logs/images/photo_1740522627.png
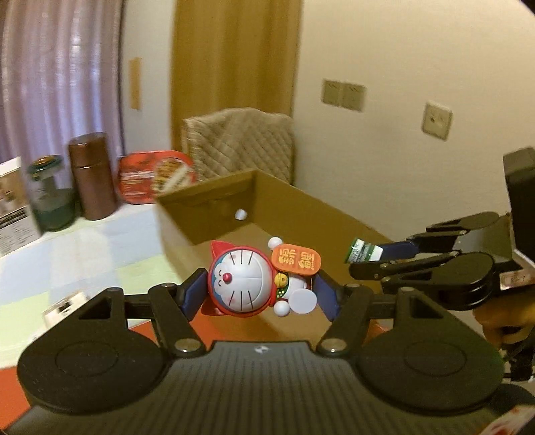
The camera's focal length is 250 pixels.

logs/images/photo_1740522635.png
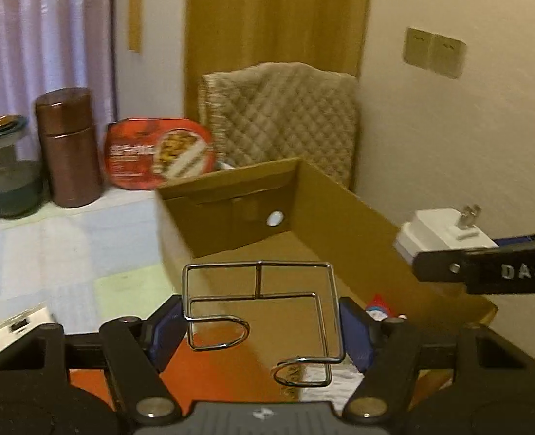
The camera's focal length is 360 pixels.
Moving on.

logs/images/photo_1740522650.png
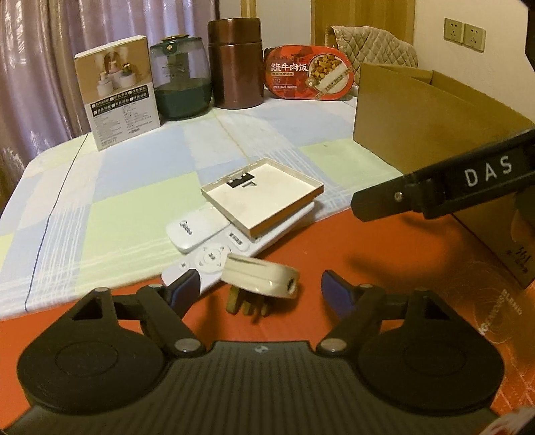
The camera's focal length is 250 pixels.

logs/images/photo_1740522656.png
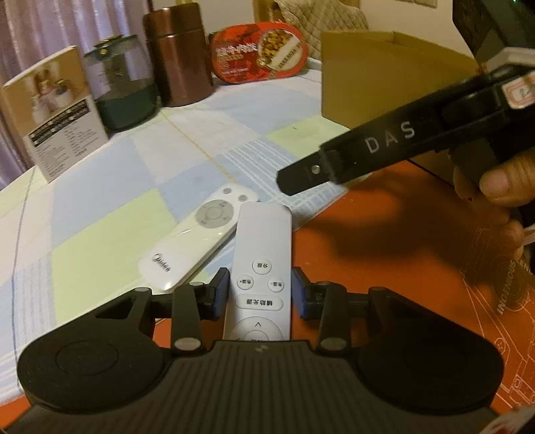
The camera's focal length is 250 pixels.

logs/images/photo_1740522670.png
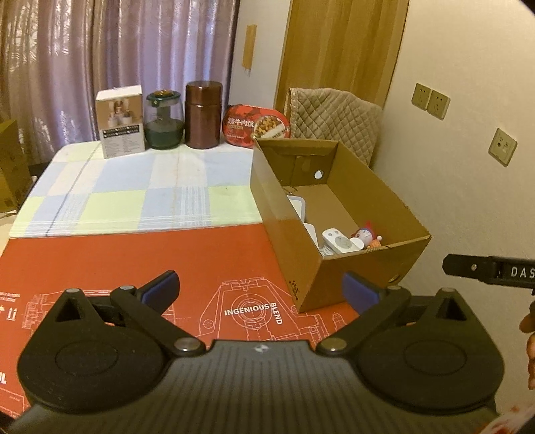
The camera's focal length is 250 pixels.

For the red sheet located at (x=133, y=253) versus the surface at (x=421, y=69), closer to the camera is the red sheet located at (x=133, y=253).
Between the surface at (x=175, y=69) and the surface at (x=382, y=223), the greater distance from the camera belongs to the surface at (x=175, y=69).
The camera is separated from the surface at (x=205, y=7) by 1071 mm.
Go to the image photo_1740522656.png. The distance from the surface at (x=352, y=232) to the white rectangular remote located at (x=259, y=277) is 91 mm.
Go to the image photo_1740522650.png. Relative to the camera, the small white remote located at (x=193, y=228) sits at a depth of 215 mm.
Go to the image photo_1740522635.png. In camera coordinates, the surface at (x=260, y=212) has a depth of 519 mm.
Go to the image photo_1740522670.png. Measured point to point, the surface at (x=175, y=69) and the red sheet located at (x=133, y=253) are 1312 mm apart.
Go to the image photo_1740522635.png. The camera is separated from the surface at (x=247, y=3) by 667 mm.
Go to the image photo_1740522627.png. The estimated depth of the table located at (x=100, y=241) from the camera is 452 mm.
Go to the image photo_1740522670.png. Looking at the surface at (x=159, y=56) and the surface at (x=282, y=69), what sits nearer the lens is the surface at (x=282, y=69).
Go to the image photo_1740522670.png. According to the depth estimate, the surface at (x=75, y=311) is 71 mm from the camera.
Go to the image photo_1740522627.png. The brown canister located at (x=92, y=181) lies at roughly 476 mm from the camera.
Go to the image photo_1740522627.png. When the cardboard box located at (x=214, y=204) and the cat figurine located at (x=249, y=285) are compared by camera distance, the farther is the cardboard box.
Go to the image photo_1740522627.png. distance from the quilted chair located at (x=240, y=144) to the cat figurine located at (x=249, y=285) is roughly 702 mm
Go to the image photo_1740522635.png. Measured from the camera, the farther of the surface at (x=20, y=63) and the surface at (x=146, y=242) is the surface at (x=20, y=63).
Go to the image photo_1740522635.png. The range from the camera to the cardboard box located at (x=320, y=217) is 497 mm.
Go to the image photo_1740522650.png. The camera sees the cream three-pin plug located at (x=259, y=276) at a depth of 146 mm.
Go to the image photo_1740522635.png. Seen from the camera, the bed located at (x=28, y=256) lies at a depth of 463 mm.
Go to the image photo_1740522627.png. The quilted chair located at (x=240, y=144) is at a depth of 780 mm.
